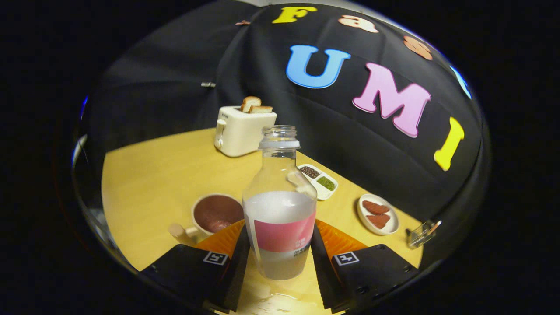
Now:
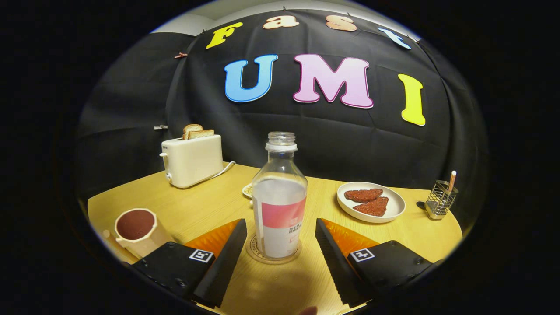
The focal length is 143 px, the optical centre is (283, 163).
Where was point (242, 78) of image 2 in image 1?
[307, 63]
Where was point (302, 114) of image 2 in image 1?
[354, 118]
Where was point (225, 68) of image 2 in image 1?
[292, 48]
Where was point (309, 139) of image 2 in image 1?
[351, 143]
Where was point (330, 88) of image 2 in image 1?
[388, 106]
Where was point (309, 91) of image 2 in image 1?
[369, 101]
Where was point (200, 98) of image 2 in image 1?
[258, 68]
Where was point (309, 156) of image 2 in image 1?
[347, 157]
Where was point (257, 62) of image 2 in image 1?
[327, 54]
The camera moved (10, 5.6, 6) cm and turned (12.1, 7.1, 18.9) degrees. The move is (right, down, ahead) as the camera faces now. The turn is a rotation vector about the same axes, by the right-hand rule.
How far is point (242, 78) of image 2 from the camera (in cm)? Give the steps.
Same point in image 1: (307, 63)
Lens distortion: too large to triangulate
Estimated depth ~ 61.1 cm
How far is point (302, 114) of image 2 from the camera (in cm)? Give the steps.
Same point in image 1: (354, 118)
Lens distortion: too large to triangulate
Estimated depth ~ 57.8 cm
